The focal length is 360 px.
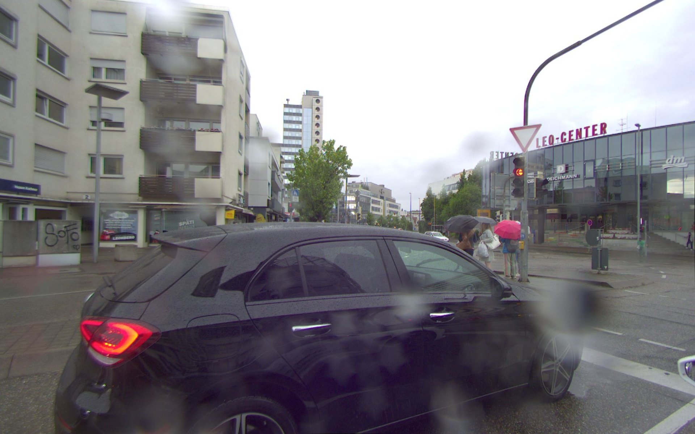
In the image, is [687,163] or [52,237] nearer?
[52,237]

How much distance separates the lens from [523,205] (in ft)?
181

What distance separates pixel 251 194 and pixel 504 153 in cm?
2568

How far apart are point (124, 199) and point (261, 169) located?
503 inches

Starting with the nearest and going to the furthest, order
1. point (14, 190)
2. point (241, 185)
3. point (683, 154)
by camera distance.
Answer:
point (14, 190)
point (241, 185)
point (683, 154)

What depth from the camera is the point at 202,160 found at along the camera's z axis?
23.5 meters

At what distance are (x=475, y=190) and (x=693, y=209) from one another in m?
33.6

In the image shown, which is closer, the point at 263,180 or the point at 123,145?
the point at 123,145

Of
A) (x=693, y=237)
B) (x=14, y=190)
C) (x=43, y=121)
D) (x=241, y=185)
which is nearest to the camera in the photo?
(x=14, y=190)

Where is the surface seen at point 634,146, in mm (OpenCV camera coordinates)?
(28857, -7170, 36204)

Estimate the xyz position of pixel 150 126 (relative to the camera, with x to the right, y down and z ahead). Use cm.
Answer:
(-1188, -535, 2125)

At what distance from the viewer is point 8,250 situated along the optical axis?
11252 mm

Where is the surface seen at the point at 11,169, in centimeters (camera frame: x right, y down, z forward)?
(-1623, -230, 1708)

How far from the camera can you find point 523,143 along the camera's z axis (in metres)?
9.89

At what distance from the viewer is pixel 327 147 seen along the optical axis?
31454 mm

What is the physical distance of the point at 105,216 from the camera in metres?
21.3

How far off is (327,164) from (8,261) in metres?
21.8

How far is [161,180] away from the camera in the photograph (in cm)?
2128

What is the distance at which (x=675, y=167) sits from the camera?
1347 inches

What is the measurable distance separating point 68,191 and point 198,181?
7519mm

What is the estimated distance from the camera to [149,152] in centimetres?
2270

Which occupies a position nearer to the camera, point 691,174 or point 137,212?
point 137,212

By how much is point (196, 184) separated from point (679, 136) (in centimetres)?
4287
